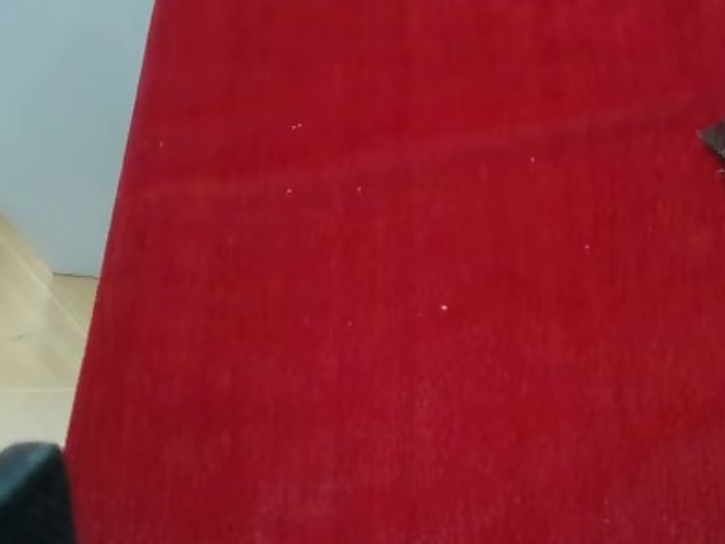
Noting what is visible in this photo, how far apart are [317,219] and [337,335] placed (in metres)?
0.050

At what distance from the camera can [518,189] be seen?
418 mm

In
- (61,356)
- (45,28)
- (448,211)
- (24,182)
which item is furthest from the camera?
(61,356)

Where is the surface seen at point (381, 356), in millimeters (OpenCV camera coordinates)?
(7, 29, 394)

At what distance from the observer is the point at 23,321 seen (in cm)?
125.2

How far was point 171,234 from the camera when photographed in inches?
17.01

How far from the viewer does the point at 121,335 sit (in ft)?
1.356

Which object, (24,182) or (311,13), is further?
(24,182)

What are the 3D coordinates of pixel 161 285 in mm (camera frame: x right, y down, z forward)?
(-73, 5, 421)

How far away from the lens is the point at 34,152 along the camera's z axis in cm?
106.7

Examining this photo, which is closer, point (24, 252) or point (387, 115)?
point (387, 115)

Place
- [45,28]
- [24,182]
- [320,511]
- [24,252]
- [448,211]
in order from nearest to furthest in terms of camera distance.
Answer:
[320,511] → [448,211] → [45,28] → [24,182] → [24,252]

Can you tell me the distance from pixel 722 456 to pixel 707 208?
94mm

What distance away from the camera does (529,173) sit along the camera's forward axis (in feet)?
1.383

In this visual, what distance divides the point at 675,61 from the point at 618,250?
91mm

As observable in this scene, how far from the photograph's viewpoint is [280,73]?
46.4 centimetres

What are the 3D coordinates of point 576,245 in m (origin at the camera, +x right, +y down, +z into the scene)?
(0.077, -0.010, 0.403)

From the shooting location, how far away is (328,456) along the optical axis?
37.9 centimetres

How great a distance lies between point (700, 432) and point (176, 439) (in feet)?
0.572

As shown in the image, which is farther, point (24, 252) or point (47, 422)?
point (24, 252)

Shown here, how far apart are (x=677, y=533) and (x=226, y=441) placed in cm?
15.0

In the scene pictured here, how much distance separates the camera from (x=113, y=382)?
40.5 cm

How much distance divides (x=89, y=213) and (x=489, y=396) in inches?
32.88
